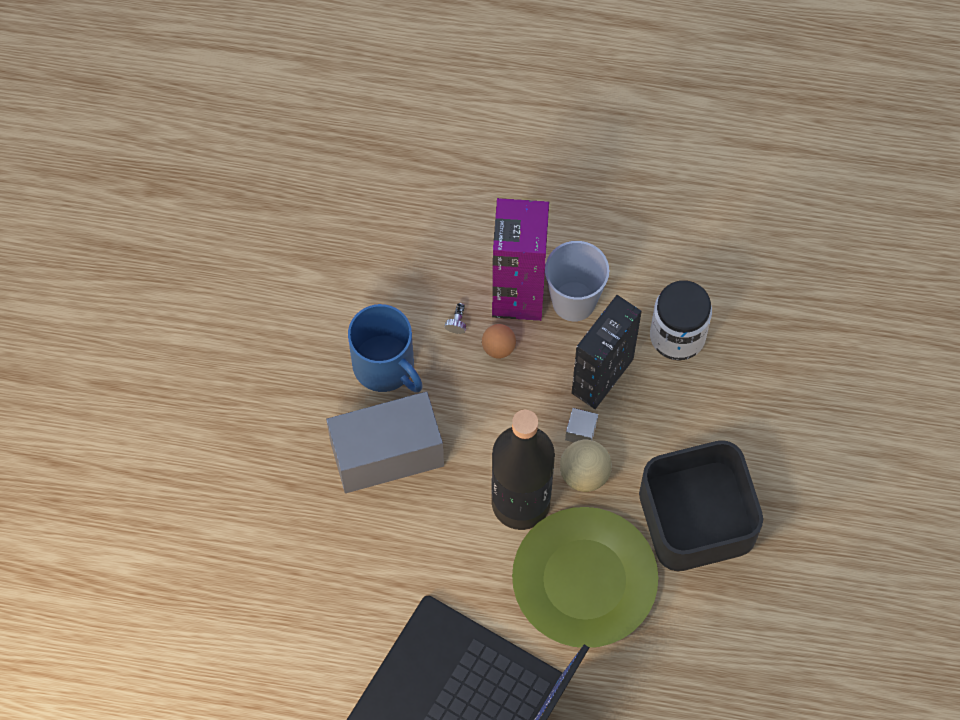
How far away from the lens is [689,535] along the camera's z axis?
9.465ft

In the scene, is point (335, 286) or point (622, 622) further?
point (335, 286)

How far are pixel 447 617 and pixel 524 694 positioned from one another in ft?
0.452

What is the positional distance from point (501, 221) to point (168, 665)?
69.4 centimetres

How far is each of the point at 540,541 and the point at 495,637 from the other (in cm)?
13.8

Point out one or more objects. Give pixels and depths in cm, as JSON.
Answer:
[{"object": "box", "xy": [386, 442], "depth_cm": 283.8}, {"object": "jar", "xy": [681, 320], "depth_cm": 288.1}]

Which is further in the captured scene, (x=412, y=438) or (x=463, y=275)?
(x=463, y=275)

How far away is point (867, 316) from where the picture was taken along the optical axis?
3.000 meters

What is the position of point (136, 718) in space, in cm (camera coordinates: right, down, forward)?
(-42.6, 44.5, 280.1)

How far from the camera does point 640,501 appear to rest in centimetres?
290.4

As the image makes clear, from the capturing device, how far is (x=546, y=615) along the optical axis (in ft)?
9.311

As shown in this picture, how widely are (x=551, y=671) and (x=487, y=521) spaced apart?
21.5 cm

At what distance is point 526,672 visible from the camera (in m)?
2.809

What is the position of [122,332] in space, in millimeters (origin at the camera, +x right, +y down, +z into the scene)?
(-474, -36, 2992)

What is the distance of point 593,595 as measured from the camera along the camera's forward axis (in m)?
2.855

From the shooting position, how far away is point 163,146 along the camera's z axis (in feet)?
10.148

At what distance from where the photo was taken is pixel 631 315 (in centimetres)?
281.9
